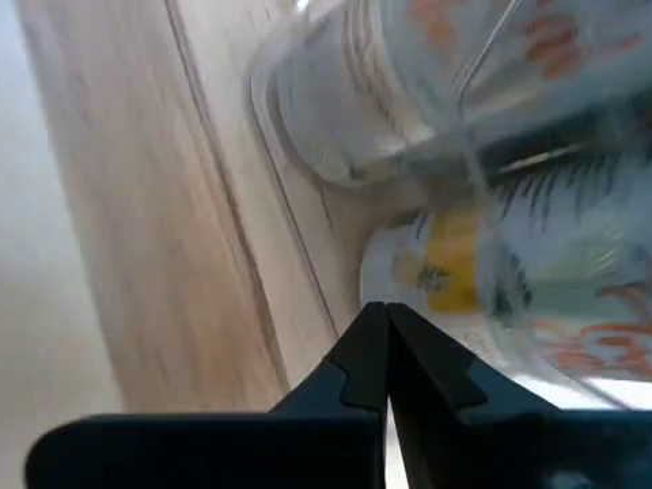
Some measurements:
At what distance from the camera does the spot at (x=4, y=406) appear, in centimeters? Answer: 9.6
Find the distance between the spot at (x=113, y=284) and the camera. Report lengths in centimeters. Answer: 11.2
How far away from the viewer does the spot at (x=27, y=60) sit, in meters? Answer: 0.108
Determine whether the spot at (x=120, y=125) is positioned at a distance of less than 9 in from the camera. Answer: Yes.
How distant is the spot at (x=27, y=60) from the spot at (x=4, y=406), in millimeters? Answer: 79
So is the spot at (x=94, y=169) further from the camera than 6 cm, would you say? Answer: Yes.
